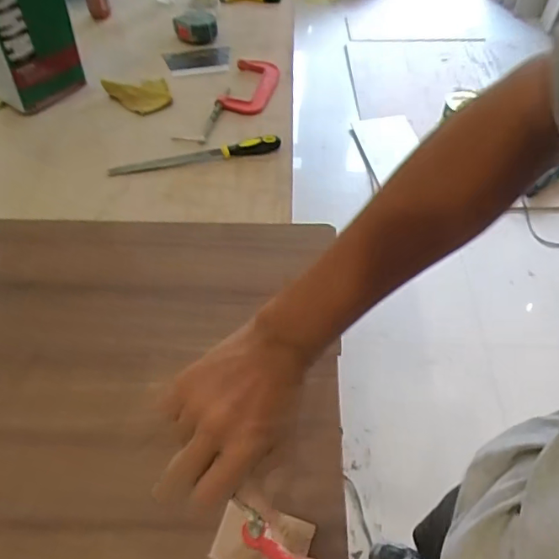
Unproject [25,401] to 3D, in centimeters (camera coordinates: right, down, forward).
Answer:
(-29.8, 14.3, 58.4)

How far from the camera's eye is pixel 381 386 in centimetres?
144.5

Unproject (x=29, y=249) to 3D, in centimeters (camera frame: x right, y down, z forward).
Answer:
(-35.5, -4.2, 70.7)

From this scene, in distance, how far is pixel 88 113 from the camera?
946 millimetres

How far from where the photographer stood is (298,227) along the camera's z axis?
74.8 cm

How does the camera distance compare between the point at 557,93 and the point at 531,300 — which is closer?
the point at 557,93

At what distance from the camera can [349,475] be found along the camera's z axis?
1.287 meters

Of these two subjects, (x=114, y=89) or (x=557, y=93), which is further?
(x=114, y=89)

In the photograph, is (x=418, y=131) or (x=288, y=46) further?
(x=418, y=131)

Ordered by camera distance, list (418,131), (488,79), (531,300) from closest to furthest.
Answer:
1. (531,300)
2. (418,131)
3. (488,79)

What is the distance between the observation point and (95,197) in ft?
2.739

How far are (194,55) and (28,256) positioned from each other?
619 millimetres

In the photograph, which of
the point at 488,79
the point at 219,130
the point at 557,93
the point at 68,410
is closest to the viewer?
the point at 557,93

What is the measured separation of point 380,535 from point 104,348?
34.72 inches

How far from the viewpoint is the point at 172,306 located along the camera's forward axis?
2.229ft

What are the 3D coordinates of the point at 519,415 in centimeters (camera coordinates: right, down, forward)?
(65.6, 37.2, 136.3)

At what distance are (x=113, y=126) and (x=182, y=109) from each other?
141 millimetres

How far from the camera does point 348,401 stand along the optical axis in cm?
142.0

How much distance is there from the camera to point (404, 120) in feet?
6.729

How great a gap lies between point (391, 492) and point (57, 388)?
95.3cm

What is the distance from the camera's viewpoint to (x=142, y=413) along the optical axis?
0.576 m

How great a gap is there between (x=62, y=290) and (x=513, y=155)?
590 millimetres

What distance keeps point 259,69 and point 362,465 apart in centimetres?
99.8
